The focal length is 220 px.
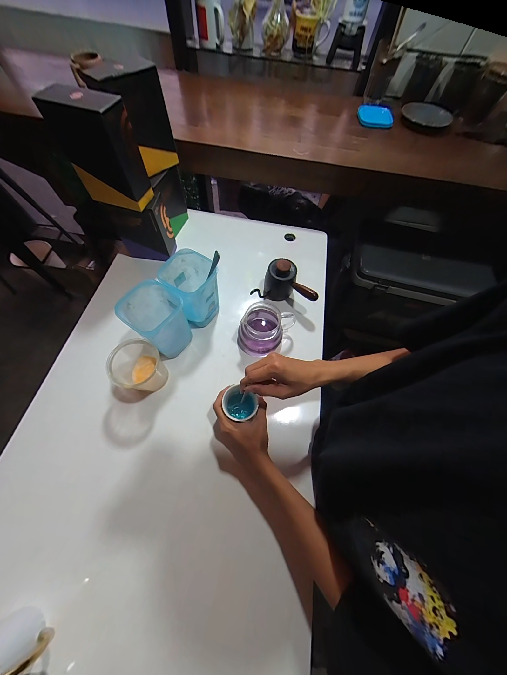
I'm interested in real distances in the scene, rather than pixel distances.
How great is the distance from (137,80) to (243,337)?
0.515 meters

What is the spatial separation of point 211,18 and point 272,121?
13.30 inches

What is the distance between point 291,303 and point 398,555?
1.557 feet

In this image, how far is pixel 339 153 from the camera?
58.0 cm

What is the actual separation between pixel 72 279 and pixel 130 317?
1.112m

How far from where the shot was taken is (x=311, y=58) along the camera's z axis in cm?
69.6

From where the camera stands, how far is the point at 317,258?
0.719m

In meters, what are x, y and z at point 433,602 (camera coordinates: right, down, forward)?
(0.138, 0.205, 0.173)

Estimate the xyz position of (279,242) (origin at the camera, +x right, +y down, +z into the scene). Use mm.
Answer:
(79, -291, 689)

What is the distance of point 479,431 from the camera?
0.586 feet

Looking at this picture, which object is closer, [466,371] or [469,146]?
[466,371]

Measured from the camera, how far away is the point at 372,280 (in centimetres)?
77.4

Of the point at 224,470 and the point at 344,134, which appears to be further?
the point at 344,134

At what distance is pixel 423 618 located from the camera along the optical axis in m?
0.173

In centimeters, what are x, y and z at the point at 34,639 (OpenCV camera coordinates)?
(-30.0, 41.5, 30.8)

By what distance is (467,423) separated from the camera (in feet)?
0.618

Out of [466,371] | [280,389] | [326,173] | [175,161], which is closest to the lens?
[466,371]

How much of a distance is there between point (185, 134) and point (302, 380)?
0.804 m

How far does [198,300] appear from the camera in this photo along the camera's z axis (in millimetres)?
447

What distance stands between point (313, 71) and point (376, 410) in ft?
3.312

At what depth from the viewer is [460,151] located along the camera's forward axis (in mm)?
607

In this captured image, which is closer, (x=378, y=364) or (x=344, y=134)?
(x=378, y=364)

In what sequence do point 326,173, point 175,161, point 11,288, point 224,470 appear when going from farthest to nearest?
point 11,288
point 326,173
point 175,161
point 224,470
